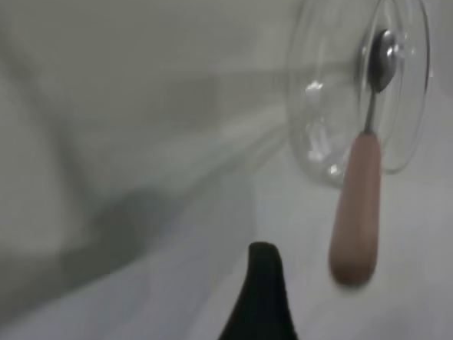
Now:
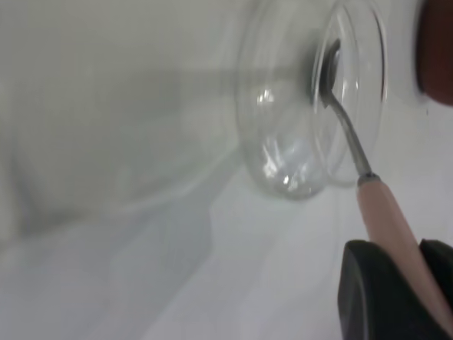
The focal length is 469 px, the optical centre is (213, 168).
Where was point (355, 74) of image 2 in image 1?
[401, 60]
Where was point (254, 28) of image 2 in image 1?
[304, 22]
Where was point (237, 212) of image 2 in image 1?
[286, 200]
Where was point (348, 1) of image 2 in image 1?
out of view
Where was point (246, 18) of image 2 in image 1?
[296, 13]
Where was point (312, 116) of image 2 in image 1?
[358, 105]
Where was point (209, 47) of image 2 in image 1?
[262, 44]
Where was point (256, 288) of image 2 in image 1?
[302, 271]
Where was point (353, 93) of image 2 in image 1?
[399, 80]
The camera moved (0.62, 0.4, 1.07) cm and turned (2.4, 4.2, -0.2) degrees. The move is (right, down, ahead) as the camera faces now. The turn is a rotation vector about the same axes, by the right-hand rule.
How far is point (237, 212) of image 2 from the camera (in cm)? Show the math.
Same point in image 1: (286, 200)
Lens distortion: small
Without the rotation = (286, 200) rotated by (-2.4, -4.2, 0.2) degrees = (251, 220)
Disparity in x = 251 − 237 = 14 px
Pixels from centre = 251 − 213 = 38 px
Depth = (focal length × move right − pixels from centre × move ahead) ÷ disparity = (469 × 0.62 − 38 × 1.07) ÷ 14 = (290.78 − 40.66) ÷ 14 = 250.12 ÷ 14 = 17.9 cm
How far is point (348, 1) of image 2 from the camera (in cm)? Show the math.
Same point in image 1: out of view, so can't triangulate
Depth ≈ 23.6 cm
